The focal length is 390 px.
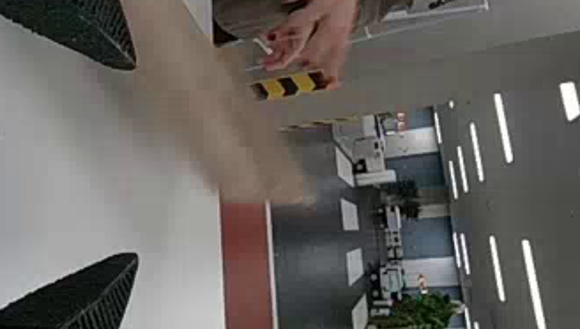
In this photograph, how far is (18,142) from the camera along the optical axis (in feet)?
0.966

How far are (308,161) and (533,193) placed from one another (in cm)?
305.8

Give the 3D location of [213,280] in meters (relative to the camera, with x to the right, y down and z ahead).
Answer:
(-0.111, 0.167, 0.554)

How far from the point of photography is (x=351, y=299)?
646.2 centimetres

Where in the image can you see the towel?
(198, 115)

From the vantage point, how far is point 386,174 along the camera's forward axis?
9.307 meters

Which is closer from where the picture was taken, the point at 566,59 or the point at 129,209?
the point at 129,209

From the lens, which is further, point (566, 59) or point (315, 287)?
point (315, 287)

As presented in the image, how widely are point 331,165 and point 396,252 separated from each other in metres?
7.368

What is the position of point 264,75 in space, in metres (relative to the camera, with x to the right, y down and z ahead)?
(-0.158, -0.548, 2.347)

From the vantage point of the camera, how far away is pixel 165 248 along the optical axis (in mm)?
456

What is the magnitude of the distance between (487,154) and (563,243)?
342.1 cm

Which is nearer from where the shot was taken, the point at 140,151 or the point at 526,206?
the point at 140,151

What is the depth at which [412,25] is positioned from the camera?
208.7 cm

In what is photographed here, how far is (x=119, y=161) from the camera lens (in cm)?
39.5

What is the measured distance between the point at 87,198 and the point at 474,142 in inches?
354.99

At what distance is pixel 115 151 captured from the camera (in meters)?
0.392

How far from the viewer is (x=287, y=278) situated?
3.575 meters
